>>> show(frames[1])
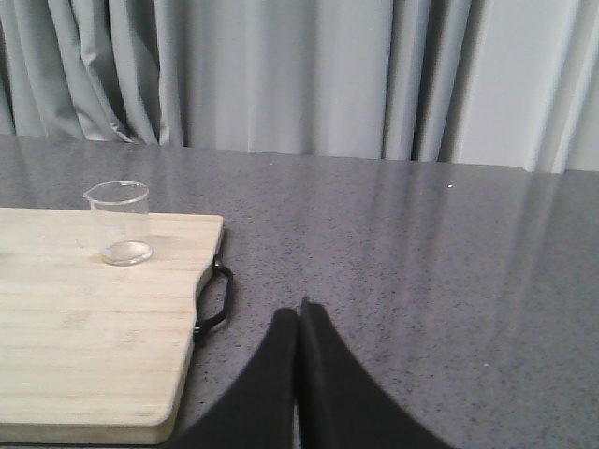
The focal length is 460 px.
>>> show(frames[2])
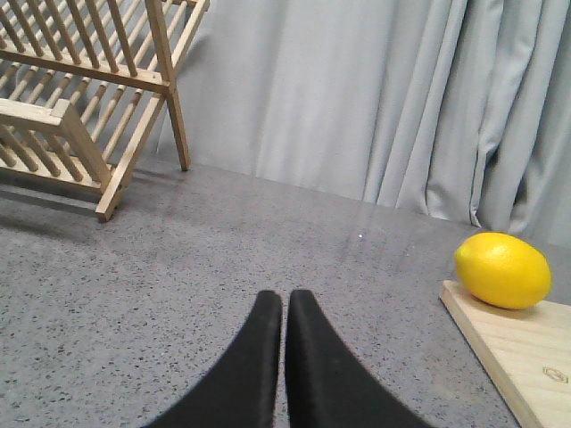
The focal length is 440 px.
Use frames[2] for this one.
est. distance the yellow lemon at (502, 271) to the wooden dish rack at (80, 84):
50.9cm.
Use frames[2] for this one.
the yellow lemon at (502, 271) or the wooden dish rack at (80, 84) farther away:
The wooden dish rack.
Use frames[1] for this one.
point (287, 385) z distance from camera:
7.8cm.
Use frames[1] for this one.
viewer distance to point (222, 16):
73.8cm.
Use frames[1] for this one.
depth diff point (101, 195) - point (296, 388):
30.9cm.
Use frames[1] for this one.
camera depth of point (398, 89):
75.0cm.
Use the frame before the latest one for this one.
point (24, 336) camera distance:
30.7cm.
